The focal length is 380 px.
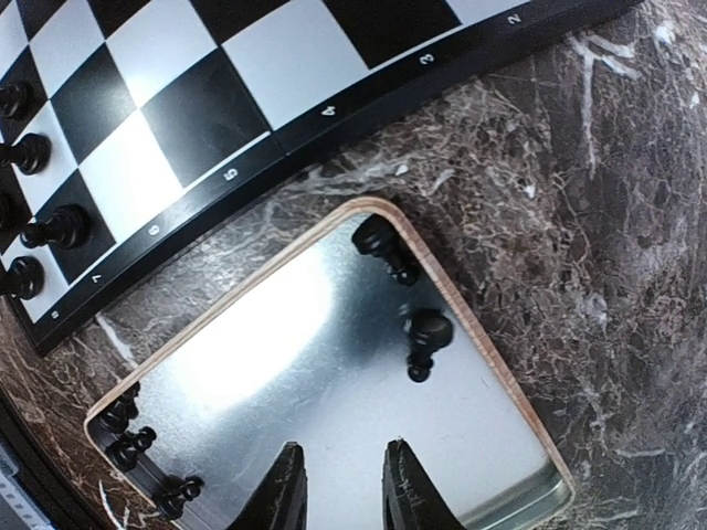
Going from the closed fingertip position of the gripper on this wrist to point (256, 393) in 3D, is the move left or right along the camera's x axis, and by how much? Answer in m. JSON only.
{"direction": "left", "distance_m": 0.034}

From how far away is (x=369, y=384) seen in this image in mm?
134

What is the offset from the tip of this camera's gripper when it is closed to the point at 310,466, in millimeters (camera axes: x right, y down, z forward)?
(-14, 33, 52)

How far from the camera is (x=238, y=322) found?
132 mm

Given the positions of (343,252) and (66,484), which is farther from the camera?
(66,484)

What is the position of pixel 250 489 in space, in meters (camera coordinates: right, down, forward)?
(-0.043, 0.104, 0.152)

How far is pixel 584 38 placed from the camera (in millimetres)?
101

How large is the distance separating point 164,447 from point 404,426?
11.0cm

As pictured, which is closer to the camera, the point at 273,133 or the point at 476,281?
the point at 273,133

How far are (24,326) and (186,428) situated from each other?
0.282 ft

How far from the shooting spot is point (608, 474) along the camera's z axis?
143 mm

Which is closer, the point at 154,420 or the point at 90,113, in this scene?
the point at 90,113

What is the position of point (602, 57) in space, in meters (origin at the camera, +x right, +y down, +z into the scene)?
(0.095, -0.076, 0.102)

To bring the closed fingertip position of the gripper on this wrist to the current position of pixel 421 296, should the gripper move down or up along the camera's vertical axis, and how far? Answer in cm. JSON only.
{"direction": "up", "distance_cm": 4.2}

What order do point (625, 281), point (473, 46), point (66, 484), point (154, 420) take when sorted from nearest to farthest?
point (473, 46) < point (625, 281) < point (154, 420) < point (66, 484)

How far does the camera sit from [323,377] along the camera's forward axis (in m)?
0.134

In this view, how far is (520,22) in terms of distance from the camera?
8.8 centimetres

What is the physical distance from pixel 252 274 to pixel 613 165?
13.7cm

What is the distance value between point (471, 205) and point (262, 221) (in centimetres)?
6.9

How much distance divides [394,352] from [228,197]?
7.6 cm

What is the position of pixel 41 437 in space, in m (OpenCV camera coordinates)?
(-0.181, 0.103, 0.160)

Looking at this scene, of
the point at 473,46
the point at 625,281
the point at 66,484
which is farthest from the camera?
the point at 66,484

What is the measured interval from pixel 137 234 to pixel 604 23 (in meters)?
0.184

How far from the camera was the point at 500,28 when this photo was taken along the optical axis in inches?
3.53

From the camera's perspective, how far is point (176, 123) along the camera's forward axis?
101 mm

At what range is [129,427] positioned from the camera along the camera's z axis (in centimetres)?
14.8

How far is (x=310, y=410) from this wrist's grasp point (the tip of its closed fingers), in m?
0.047
